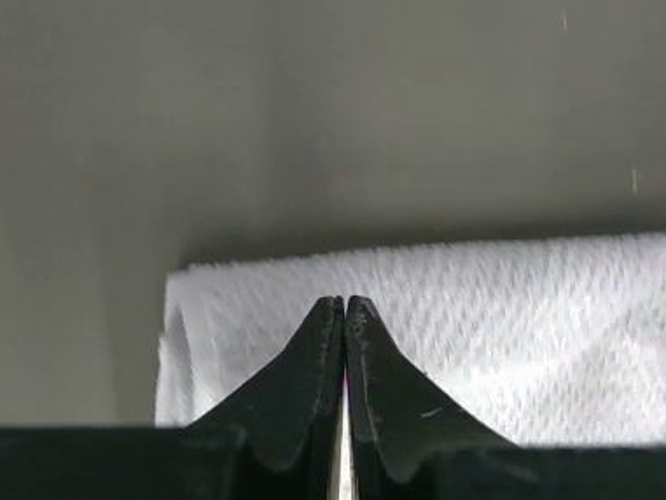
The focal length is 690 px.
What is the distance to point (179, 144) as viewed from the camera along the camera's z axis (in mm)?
169

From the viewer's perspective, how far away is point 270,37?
0.17 m

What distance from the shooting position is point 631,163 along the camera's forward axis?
21.4 centimetres

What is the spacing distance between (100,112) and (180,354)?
64 millimetres

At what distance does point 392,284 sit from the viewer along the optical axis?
0.582 ft

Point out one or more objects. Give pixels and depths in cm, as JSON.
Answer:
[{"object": "towel", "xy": [558, 333], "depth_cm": 19.3}]

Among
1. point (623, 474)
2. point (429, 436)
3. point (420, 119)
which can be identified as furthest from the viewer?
point (420, 119)

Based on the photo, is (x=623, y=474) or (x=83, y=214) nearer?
(x=623, y=474)

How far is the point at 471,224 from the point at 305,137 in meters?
0.06

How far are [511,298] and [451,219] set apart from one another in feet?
0.10

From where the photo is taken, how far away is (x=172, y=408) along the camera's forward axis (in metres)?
0.18

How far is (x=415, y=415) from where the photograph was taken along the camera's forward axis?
8.5 centimetres

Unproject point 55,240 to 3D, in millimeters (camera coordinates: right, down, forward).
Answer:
(-68, -2, 167)

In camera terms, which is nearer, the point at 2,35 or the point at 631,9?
the point at 2,35

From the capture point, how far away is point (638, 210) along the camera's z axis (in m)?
0.22

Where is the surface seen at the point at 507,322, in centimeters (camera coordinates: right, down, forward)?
(4.8, 2.0, 18.6)

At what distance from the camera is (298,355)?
108 millimetres

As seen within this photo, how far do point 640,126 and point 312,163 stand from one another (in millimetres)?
107
